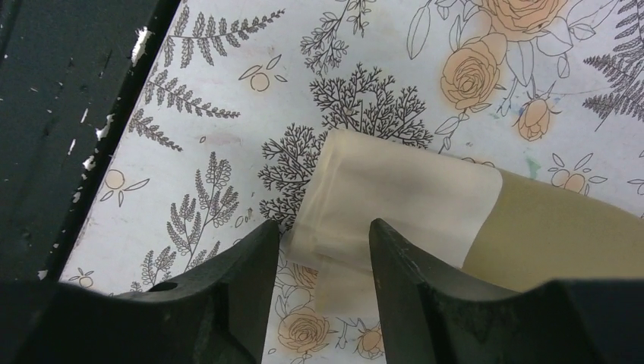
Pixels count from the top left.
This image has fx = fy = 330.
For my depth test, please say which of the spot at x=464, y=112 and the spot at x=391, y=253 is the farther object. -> The spot at x=464, y=112
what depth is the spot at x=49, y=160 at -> Roughly 13.0 cm
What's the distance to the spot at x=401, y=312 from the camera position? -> Roughly 8.7 cm
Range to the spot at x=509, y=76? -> Roughly 14.5 cm
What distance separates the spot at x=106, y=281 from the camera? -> Roughly 14.9 cm
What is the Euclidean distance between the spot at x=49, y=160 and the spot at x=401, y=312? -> Roughly 14.4 cm
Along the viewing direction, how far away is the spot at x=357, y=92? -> Roughly 13.8 cm
